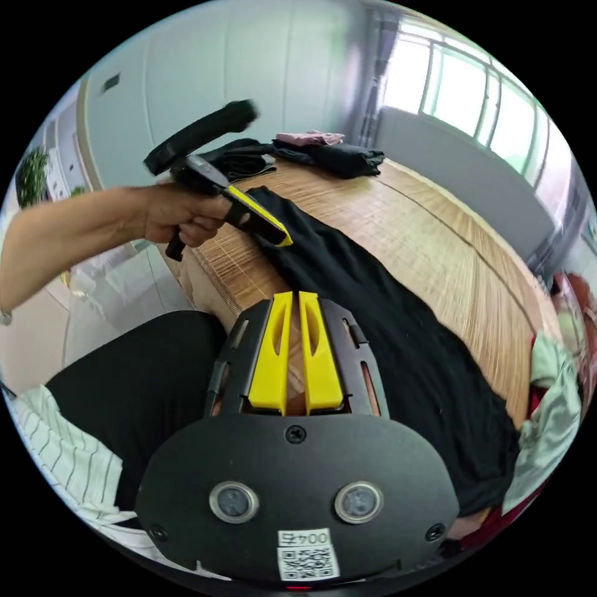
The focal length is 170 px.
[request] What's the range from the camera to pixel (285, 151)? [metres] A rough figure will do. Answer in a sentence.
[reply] Along the camera's viewing axis, pixel (285, 151) is 0.71m out.
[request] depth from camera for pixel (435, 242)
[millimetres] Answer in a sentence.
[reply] Along the camera's viewing axis, pixel (435, 242) is 460mm out.
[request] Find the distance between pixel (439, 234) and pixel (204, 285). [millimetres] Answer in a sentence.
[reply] A straight line from pixel (439, 234) to pixel (204, 285) would be 779mm long.
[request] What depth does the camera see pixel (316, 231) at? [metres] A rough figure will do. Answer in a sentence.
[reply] Along the camera's viewing axis, pixel (316, 231) is 0.38m out.
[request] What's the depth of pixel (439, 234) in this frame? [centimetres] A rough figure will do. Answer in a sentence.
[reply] The range from the camera to pixel (439, 234) is 50cm.
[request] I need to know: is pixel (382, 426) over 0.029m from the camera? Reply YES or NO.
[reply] YES.
